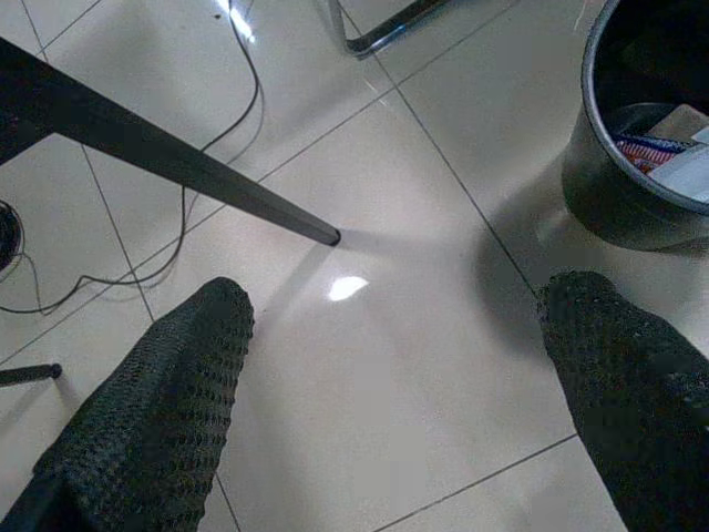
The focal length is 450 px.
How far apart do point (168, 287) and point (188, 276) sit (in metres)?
0.046

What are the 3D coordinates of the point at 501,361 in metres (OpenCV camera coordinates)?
(0.203, 0.138, 0.645)

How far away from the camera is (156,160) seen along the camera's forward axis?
11.93 inches

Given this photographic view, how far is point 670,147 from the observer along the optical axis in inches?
22.83

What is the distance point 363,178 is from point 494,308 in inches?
11.37

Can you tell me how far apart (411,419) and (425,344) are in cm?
11.4

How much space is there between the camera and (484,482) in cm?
63.3

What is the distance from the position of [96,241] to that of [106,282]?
0.285 feet

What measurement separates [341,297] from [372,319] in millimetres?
62

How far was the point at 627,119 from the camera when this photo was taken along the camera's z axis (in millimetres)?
623

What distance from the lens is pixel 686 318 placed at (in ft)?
1.934

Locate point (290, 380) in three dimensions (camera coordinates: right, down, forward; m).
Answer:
(-0.111, 0.186, 0.727)

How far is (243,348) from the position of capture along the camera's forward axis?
3.90 inches

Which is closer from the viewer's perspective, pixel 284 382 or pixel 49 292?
pixel 284 382

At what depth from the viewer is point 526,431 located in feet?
2.052

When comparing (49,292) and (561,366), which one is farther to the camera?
(49,292)

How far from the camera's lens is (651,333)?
7.1cm

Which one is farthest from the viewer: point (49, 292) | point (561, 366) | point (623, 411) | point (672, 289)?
point (49, 292)

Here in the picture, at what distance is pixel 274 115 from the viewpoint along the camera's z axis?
0.794 m

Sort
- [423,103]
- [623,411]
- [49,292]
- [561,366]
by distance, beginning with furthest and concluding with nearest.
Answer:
1. [49,292]
2. [423,103]
3. [561,366]
4. [623,411]

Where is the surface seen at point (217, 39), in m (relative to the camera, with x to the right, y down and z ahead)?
(-0.270, -0.430, 0.848)

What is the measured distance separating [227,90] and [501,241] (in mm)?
561

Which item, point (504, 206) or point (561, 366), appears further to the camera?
point (504, 206)
